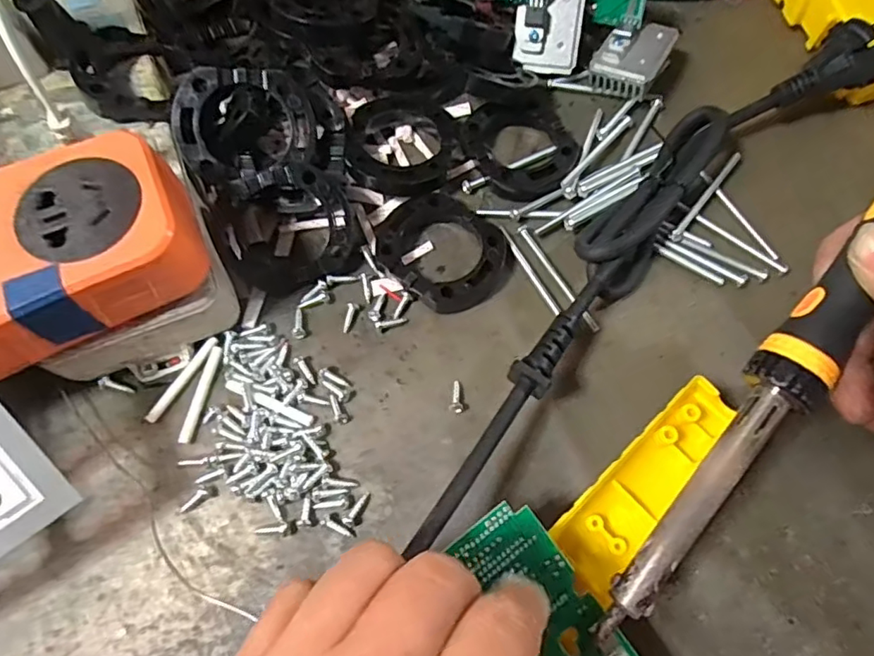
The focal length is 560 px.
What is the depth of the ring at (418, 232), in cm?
26.2
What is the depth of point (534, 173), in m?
0.273
